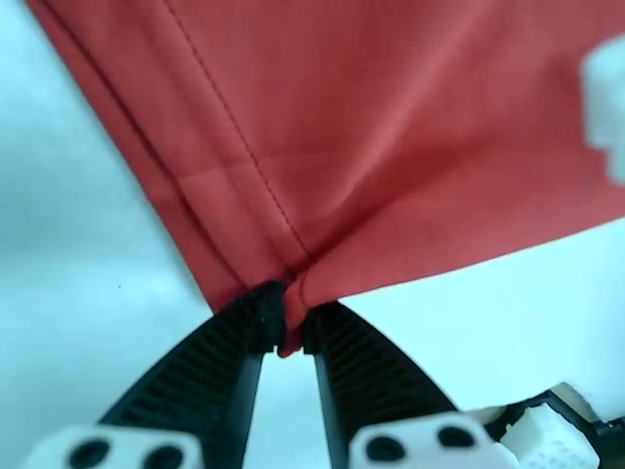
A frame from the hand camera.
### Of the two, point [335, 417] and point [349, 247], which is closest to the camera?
Point [335, 417].

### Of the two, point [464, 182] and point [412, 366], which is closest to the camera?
Point [412, 366].

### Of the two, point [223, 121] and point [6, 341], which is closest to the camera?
Point [223, 121].

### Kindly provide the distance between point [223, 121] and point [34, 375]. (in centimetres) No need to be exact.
11cm.

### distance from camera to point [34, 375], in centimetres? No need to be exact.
15cm.

